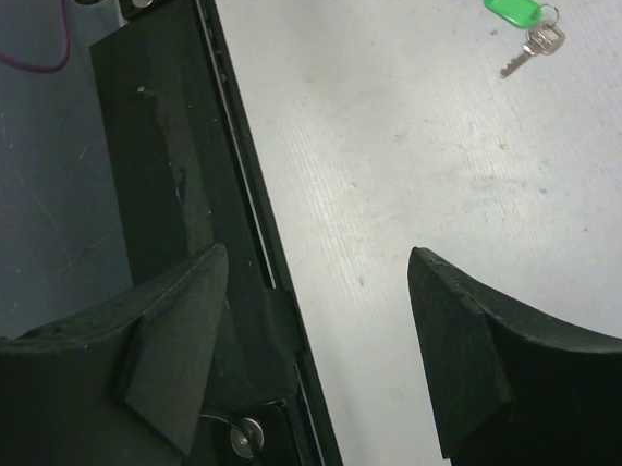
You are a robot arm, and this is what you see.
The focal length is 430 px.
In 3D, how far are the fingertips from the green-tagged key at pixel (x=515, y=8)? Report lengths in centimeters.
29.4 centimeters

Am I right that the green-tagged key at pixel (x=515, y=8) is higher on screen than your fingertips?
yes

